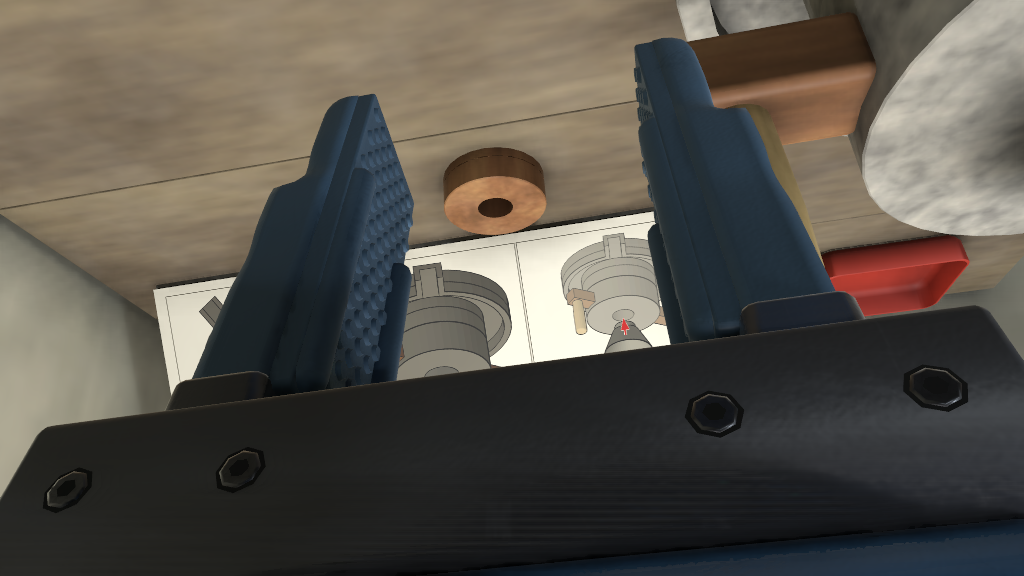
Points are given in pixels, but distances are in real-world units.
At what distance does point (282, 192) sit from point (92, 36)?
28.9 cm

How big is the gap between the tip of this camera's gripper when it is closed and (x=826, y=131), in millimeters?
130

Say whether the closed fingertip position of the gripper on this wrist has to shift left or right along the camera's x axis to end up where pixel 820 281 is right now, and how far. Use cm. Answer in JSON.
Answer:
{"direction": "right", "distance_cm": 3.5}

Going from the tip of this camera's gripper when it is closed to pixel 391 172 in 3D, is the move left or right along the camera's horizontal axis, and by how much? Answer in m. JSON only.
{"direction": "left", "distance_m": 0.025}

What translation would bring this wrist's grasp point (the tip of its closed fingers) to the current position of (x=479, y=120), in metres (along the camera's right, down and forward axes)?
(-0.019, -0.062, 0.261)

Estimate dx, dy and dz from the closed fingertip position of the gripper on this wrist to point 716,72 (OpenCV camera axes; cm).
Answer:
(6.1, -3.2, 6.7)

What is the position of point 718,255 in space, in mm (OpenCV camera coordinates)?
(26, -4, 90)

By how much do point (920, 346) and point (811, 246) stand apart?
0.090ft

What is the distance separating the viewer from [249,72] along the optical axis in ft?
1.203

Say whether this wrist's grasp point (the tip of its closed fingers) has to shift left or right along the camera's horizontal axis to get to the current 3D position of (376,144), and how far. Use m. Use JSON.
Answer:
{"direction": "left", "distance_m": 0.027}

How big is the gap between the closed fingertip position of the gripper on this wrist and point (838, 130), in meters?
0.132

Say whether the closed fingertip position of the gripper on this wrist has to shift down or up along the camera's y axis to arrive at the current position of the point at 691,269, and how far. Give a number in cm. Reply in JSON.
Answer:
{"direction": "down", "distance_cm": 3.0}

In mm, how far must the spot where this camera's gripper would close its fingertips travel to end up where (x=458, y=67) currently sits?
239

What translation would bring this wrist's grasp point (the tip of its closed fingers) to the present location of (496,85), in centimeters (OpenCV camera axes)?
(-0.9, -7.5, 23.7)

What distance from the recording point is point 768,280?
84mm

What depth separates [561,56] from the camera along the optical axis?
37.2 centimetres

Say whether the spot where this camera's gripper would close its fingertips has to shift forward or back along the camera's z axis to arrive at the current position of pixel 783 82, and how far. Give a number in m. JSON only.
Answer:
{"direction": "forward", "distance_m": 0.062}

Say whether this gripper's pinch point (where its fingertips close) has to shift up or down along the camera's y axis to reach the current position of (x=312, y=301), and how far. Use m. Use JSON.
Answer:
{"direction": "down", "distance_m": 0.035}

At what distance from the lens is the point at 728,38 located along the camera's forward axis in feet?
0.729

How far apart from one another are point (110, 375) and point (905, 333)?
0.600m
